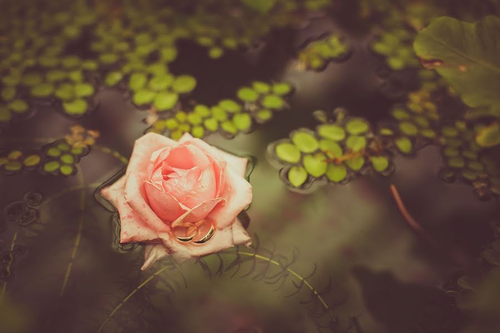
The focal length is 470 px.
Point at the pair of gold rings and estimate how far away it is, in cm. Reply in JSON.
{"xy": [195, 232], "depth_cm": 33.3}
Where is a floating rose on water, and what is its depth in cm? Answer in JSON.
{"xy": [181, 197], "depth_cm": 31.6}
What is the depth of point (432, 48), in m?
0.360
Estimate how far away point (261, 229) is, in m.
0.368
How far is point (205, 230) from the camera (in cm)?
33.6
